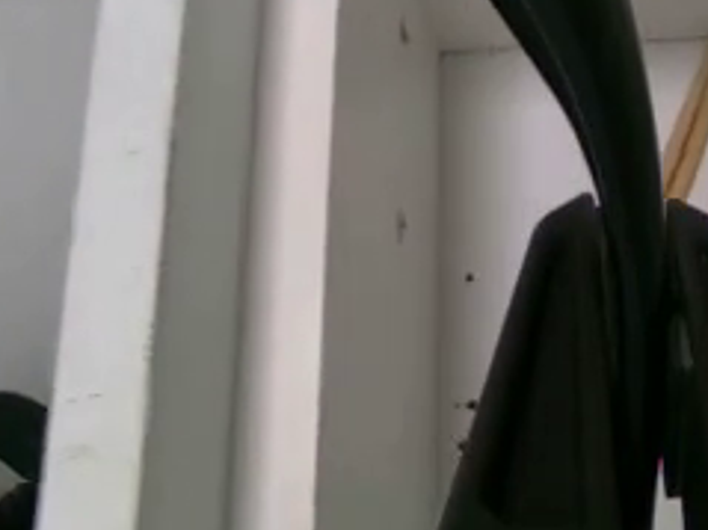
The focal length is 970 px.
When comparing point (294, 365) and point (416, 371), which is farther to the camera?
point (416, 371)

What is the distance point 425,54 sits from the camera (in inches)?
12.64

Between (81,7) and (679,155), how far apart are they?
71.1 cm

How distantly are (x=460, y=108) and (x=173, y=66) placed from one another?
177 mm

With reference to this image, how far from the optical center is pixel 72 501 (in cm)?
17.0

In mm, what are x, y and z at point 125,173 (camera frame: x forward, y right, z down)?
(183, -39, -16)

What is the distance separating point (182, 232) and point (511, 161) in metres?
0.179

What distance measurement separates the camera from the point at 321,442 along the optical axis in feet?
0.661

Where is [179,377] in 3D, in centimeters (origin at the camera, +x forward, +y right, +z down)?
(18.3, -3.0, 2.0)

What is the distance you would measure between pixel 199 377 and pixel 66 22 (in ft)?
2.554

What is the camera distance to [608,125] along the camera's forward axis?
9.4 centimetres

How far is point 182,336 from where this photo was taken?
0.185 metres

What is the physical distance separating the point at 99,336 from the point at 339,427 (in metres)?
0.058

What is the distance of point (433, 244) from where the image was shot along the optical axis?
324mm

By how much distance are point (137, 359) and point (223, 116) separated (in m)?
0.057

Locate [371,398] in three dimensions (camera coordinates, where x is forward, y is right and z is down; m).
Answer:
(0.240, 0.005, 0.033)

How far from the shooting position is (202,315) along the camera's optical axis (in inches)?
7.59

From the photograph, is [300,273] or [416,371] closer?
[300,273]

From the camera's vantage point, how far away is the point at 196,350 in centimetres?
19.0

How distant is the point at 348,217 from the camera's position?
229 mm
